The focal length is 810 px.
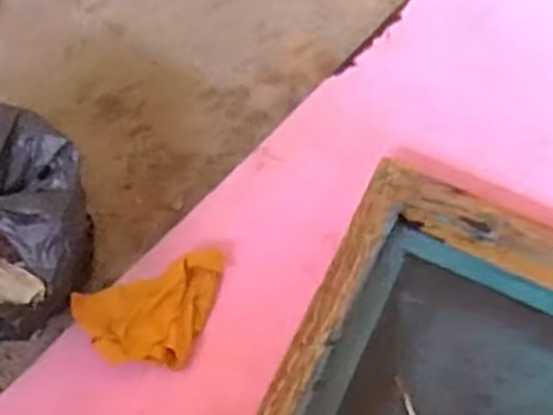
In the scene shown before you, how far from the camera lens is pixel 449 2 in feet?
2.655

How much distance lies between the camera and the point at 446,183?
69.2cm

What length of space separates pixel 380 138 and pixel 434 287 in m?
0.140

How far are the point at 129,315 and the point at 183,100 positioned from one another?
9.29 inches

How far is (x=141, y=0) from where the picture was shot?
0.818 metres

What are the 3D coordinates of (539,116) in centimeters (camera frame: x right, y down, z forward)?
(22.2, -7.4, 76.2)

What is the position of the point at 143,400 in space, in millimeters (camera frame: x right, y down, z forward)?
(-101, 146, 593)

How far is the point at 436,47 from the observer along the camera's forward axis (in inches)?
30.70

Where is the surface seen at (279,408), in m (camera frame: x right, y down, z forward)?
(0.001, 0.144, 0.573)

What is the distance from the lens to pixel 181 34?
31.53 inches

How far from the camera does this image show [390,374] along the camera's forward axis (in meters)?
0.624

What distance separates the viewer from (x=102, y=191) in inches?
27.77

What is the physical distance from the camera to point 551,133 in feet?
2.482

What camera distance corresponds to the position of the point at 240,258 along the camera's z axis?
0.664 m

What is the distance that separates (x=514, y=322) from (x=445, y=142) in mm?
167

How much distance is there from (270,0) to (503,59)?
0.224 metres
